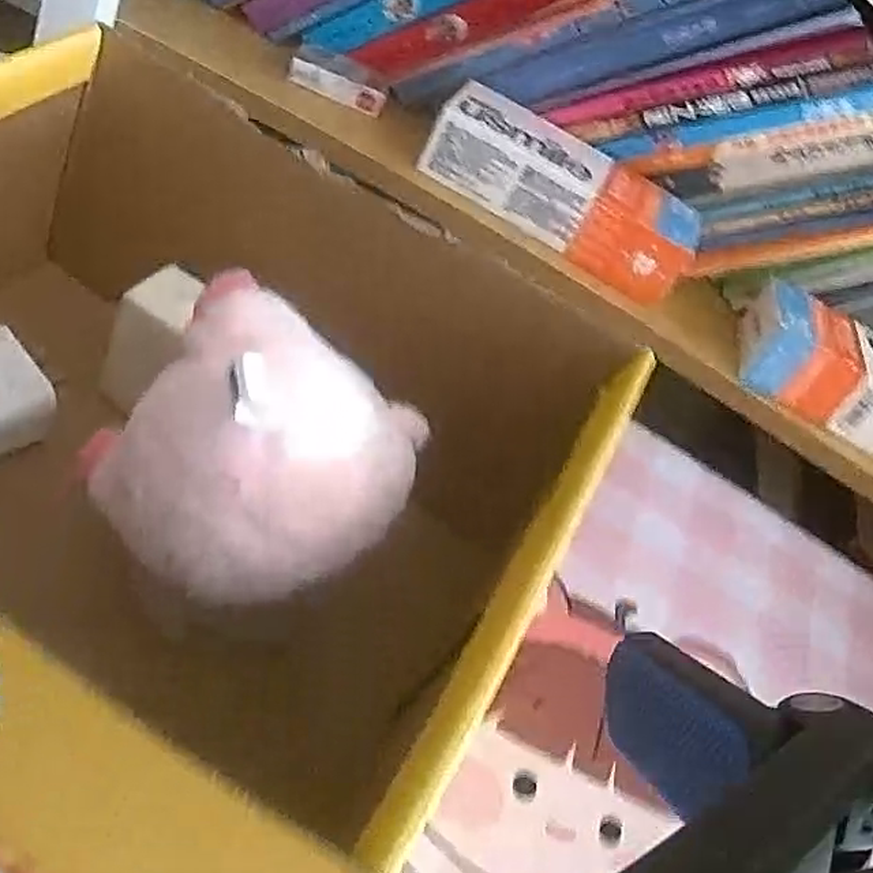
<question>A robot reported the pink plush pig as the less distant object compared with the pale block near (150,329). Was that report accurate?
A. yes
B. no</question>
<answer>A</answer>
<question>If a curtain were drawn across the photo starting from the right edge, would the pale block near (150,329) be hidden before the centre is?
A. no
B. yes</question>
<answer>A</answer>
